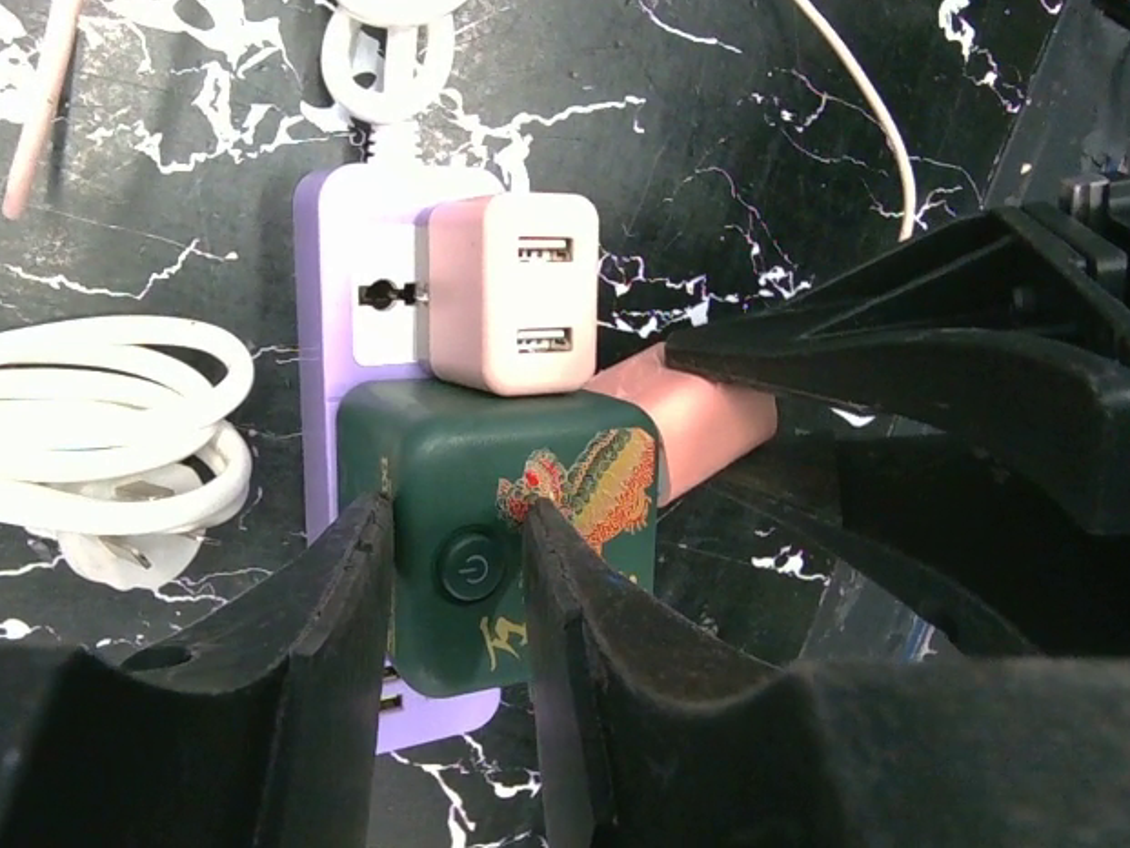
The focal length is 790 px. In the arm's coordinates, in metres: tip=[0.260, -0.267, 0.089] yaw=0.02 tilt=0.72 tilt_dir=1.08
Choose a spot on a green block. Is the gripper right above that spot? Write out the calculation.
Green block: pixel (455, 448)
Where the gripper would land: (453, 512)
Gap right in the image ≈ -0.002 m
Gap up in the image ≈ 0.014 m
Image right, in the arm's axes = (cos(yaw), sin(yaw)) = (cos(0.02), sin(0.02)) = (1.000, 0.020)
Image up, in the arm's axes = (-sin(yaw), cos(yaw)) = (-0.020, 1.000)
Move = gap right × image right + gap up × image up = -0.002 × (1.000, 0.020) + 0.014 × (-0.020, 1.000) = (-0.002, 0.014) m
New position = tip + move = (0.260, -0.267) + (-0.002, 0.014) = (0.258, -0.253) m
Length of the move = √((-0.002)² + 0.014²) = 0.014 m
Lined up (within 0.02 m)? 0.014 < 0.02, so yes
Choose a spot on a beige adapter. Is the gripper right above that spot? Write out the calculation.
Beige adapter: pixel (510, 270)
Where the gripper would land: (453, 512)
Gap right in the image ≈ 0.016 m
Gap up in the image ≈ 0.044 m
Image right, in the arm's axes = (cos(yaw), sin(yaw)) = (cos(0.02), sin(0.02)) = (1.000, 0.020)
Image up, in the arm's axes = (-sin(yaw), cos(yaw)) = (-0.020, 1.000)
Move = gap right × image right + gap up × image up = 0.016 × (1.000, 0.020) + 0.044 × (-0.020, 1.000) = (0.015, 0.044) m
New position = tip + move = (0.260, -0.267) + (0.015, 0.044) = (0.275, -0.223) m
Length of the move = √(0.015² + 0.044²) = 0.046 m
Lined up (within 0.02 m)? 0.046 ≥ 0.02, so no
